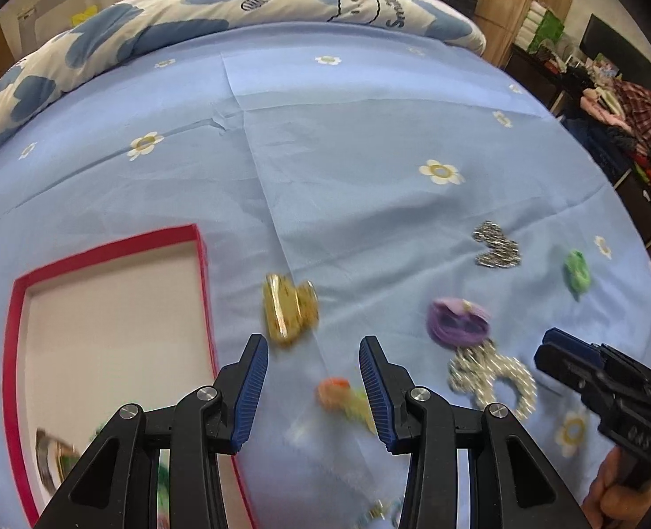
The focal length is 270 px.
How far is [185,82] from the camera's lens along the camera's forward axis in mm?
315

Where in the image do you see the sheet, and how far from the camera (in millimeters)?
(347, 129), 276 millimeters

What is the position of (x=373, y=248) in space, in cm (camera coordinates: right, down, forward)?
(3.6, -1.2, 20.6)

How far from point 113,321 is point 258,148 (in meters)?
0.202

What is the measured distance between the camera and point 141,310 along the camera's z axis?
160mm

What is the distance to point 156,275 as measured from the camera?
0.174m

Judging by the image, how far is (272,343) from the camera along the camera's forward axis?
16.5 centimetres

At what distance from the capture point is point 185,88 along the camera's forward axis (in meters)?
0.304

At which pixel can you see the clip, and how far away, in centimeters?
[288,312], 15.6 centimeters

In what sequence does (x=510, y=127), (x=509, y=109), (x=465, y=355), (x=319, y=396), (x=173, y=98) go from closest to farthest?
1. (x=319, y=396)
2. (x=465, y=355)
3. (x=173, y=98)
4. (x=510, y=127)
5. (x=509, y=109)

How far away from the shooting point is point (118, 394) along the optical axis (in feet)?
0.421

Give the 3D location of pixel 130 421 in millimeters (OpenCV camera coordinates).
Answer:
(-56, 46, 54)

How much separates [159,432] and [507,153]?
0.476m

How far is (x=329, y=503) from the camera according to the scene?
11.5 cm

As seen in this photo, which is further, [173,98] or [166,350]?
[173,98]

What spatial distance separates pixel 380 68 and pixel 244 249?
433 mm

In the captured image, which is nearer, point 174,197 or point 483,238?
point 174,197

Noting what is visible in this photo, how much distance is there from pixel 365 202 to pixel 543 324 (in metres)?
0.205

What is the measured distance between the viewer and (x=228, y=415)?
69mm
